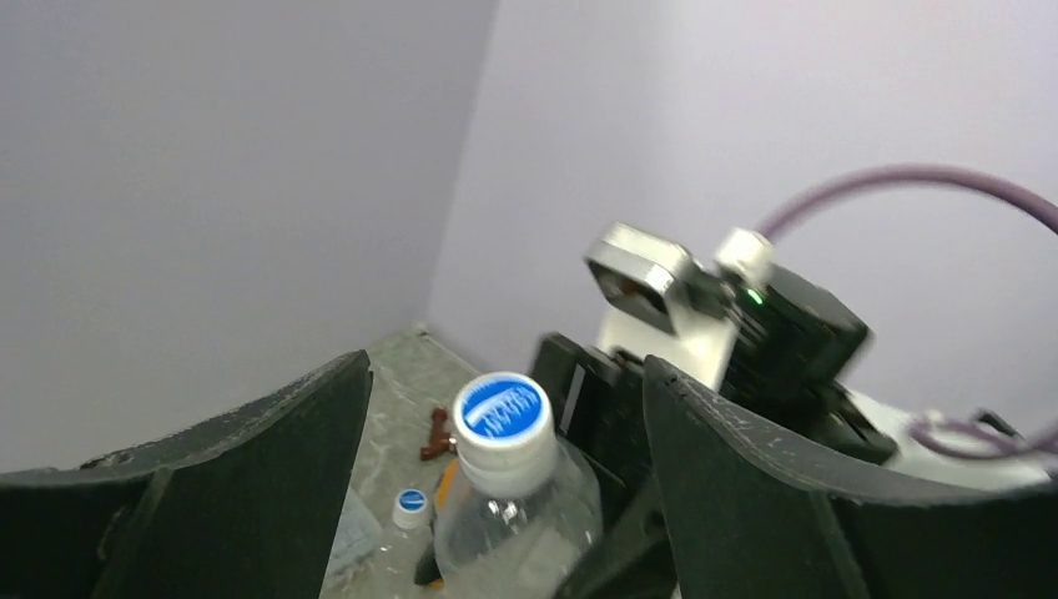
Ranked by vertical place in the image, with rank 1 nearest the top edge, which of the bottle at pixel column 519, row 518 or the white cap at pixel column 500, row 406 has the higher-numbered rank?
the bottle
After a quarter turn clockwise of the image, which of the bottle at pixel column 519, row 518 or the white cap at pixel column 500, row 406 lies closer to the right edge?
the white cap
